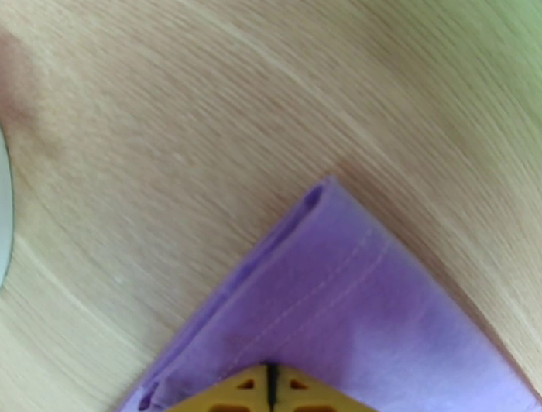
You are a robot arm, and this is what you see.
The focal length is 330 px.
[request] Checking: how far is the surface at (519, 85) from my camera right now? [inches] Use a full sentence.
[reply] Looking through the camera, the surface at (519, 85) is about 3.2 inches away.
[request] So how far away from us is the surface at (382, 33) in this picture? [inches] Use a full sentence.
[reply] The range from the camera to the surface at (382, 33) is 3.1 inches.
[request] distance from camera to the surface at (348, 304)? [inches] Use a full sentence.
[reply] Measured from the camera, the surface at (348, 304) is 3.4 inches away.
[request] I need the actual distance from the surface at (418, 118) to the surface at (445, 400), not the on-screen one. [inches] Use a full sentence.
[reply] The real-world distance between the surface at (418, 118) and the surface at (445, 400) is approximately 4.1 inches.
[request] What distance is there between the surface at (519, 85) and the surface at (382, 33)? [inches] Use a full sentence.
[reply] Measured point to point, the surface at (519, 85) and the surface at (382, 33) are 2.2 inches apart.
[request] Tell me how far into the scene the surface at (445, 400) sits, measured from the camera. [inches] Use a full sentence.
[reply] The z-distance from the camera to the surface at (445, 400) is 3.7 inches.
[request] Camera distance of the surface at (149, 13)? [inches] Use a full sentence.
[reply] The depth of the surface at (149, 13) is 3.1 inches.
